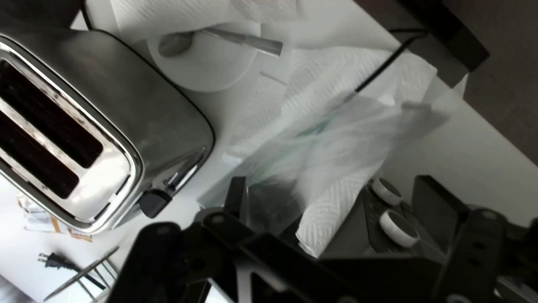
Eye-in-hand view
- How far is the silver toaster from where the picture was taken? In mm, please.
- 320 mm
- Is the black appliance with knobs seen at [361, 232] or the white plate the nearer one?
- the black appliance with knobs
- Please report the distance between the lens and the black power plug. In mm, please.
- 580 mm
